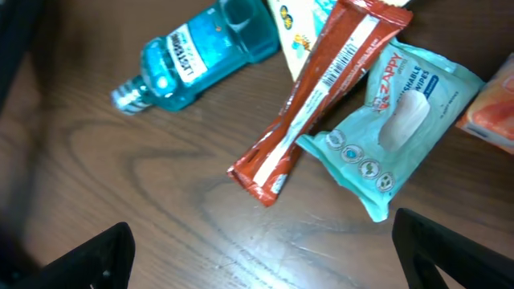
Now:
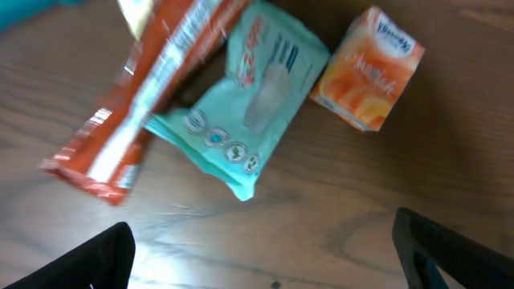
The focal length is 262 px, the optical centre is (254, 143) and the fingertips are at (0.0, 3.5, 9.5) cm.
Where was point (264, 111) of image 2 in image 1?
[399, 132]
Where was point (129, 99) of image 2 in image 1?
[288, 124]
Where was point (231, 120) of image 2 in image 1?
[366, 138]
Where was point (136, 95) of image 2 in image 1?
[293, 121]
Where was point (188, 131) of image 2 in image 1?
[328, 146]
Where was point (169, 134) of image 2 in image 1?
[313, 148]
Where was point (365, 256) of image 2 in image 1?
out of view
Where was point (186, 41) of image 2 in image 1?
[332, 79]
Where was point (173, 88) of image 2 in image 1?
[320, 114]
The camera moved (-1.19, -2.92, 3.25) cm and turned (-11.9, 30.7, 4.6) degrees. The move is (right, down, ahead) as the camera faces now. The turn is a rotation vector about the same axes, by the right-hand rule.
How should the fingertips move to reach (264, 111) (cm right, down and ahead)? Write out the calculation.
In image 1: (399, 132)
Lens distortion: small
With the camera's turn undone = (399, 132) rotated by (11.9, -30.7, -4.6) degrees = (244, 75)
Shift in y = 75 - 111 = -36 px
Pixels from centre = 75 - 143 = -68 px
Depth = (focal length * move down - pixels from centre * move ahead) / shift = (262 * (-2.92) - (-68) * 3.25) / (-36) = (-765.04 - (-221)) / (-36) = -544.04 / (-36) = 15.1 cm
Right of the camera = (x - centre x) * depth / focal length = (264 - 254) * 15.1 / 262 = 0.6 cm
Down from the camera = (y - centre y) * depth / focal length = (111 - 143) * 15.1 / 262 = -1.8 cm
Offset = (right, down, depth) - fingertips = (0.6, -1.8, 15.1) - (0.0, 3.5, 9.5) = (0.6, -5.3, 5.6) cm
Would closing now pinch that exact spot? no
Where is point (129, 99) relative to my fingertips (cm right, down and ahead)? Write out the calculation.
In image 1: (288, 124)
Lens distortion: small
With the camera's turn undone = (288, 124) rotated by (11.9, -30.7, -4.6) degrees = (135, 65)
Shift in y = 65 - 99 = -34 px
Pixels from centre = 65 - 143 = -78 px
Depth = (focal length * move down - pixels from centre * move ahead) / shift = (262 * (-2.92) - (-78) * 3.25) / (-34) = (-765.04 - (-253.5)) / (-34) = -511.54 / (-34) = 15.0 cm
Right of the camera = (x - centre x) * depth / focal length = (129 - 254) * 15.0 / 262 = -7.2 cm
Down from the camera = (y - centre y) * depth / focal length = (99 - 143) * 15.0 / 262 = -2.5 cm
Offset = (right, down, depth) - fingertips = (-7.2, -2.5, 15.0) - (0.0, 3.5, 9.5) = (-7.2, -6.0, 5.5) cm
Would closing now pinch that exact spot? no
